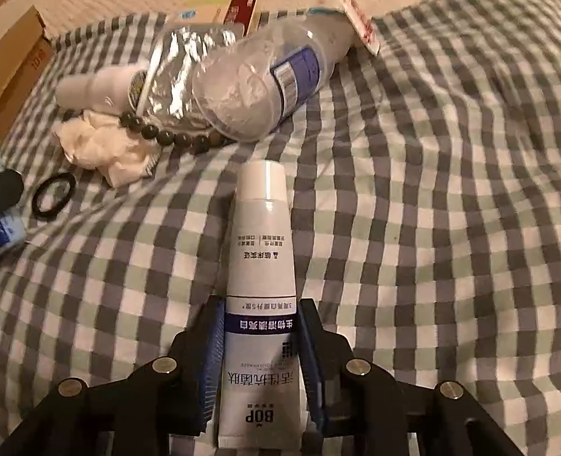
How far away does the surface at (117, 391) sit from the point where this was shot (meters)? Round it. approximately 0.06 m
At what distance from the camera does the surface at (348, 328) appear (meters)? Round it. approximately 0.13 m
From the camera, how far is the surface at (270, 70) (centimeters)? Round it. approximately 17 cm
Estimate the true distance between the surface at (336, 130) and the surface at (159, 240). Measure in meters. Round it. approximately 0.12 m
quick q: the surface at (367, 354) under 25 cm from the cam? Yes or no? yes
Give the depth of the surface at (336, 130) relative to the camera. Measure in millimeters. approximately 175 mm
